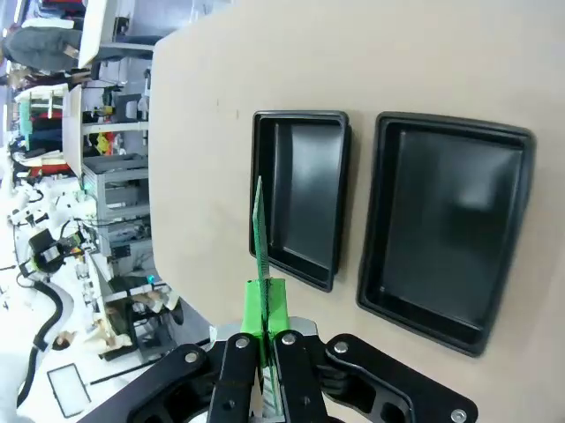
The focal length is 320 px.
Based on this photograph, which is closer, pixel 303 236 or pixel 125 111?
pixel 303 236

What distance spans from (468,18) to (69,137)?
251.9 centimetres

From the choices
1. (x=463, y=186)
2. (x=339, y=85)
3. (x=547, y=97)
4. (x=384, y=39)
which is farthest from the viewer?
(x=339, y=85)

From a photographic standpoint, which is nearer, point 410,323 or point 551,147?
point 551,147

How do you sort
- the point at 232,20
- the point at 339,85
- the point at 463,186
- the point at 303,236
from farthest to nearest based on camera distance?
the point at 232,20 → the point at 303,236 → the point at 339,85 → the point at 463,186

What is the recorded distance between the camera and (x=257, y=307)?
12.6cm

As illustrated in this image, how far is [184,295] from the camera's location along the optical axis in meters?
0.688

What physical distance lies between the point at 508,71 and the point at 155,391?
0.304 m

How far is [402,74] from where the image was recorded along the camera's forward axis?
26.7 cm

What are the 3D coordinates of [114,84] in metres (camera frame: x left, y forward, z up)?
(2.166, 3.446, 1.730)

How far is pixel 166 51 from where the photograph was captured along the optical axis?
1.972 ft

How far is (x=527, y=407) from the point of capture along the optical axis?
0.204 meters

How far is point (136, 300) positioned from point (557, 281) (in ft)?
9.703

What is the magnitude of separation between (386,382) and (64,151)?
9.862 ft

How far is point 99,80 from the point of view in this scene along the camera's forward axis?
3.417 m

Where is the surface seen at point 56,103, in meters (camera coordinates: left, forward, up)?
(2.490, 2.729, 1.273)

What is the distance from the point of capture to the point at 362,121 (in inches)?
12.14

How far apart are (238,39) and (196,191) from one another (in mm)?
279

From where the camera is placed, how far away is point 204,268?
59.3cm

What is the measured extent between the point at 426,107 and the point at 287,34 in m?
0.208

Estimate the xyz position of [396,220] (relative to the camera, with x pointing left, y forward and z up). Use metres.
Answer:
(-0.109, 0.296, -0.001)

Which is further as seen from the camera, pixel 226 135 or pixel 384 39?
pixel 226 135

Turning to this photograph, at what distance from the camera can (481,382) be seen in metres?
0.244
